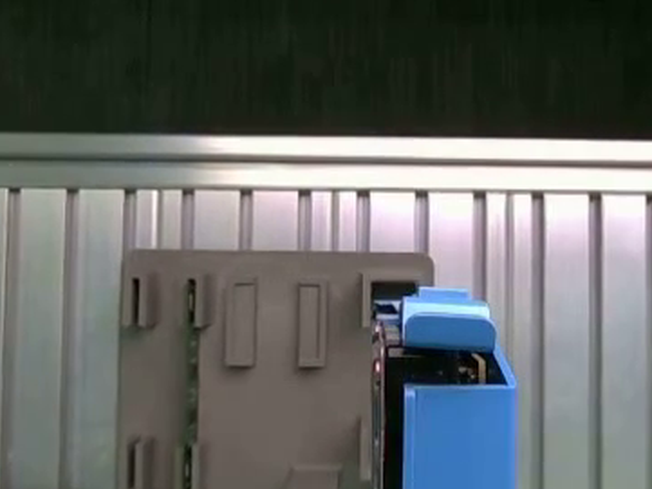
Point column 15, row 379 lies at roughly 497 mm from the camera.
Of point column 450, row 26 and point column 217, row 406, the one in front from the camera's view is point column 217, row 406.
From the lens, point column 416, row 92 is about 1288 mm away.
